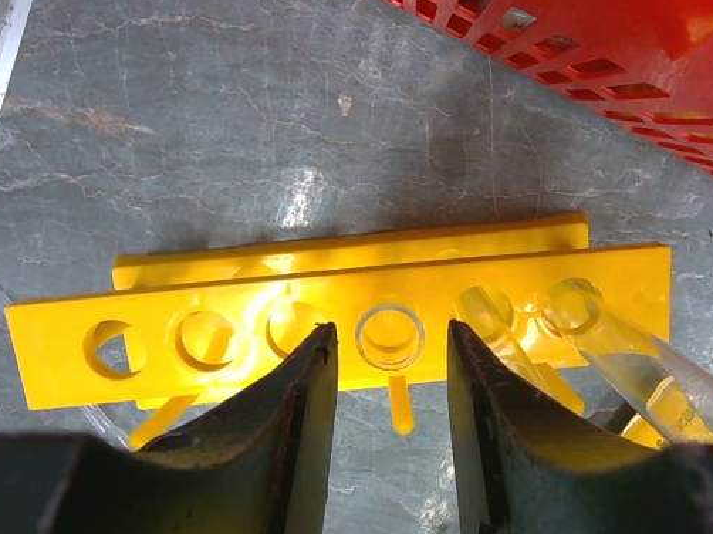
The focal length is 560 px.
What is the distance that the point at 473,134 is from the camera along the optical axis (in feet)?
0.88

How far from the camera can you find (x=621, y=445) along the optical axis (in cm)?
7.0

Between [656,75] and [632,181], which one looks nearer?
[656,75]

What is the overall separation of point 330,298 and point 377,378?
33mm

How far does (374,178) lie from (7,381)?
21.7 cm

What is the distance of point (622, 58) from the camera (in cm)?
14.9

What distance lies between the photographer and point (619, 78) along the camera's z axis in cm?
16.6

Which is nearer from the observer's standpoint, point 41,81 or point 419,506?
point 41,81

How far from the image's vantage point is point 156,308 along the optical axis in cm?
19.5

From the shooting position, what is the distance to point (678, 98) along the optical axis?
0.16m

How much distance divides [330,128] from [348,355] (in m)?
0.12

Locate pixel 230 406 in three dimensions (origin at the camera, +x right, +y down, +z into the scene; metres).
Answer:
(-0.021, 0.023, 0.093)

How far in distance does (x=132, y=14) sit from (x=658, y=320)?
0.26 m

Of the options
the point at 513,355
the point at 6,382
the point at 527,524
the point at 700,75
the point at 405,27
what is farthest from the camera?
the point at 6,382

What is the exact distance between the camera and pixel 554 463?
0.06 m

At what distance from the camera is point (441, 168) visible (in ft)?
0.89

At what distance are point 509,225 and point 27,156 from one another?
23.5 cm

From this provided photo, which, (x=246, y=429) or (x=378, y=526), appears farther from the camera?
(x=378, y=526)

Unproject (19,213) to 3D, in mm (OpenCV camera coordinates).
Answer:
(-165, -26, 284)

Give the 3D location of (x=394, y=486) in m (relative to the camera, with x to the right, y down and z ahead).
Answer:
(0.021, 0.120, 0.302)

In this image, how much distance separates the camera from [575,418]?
8.4 centimetres

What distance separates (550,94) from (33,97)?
0.811ft

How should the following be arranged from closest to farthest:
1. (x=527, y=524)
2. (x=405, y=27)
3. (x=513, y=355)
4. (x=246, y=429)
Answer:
(x=527, y=524) → (x=246, y=429) → (x=513, y=355) → (x=405, y=27)
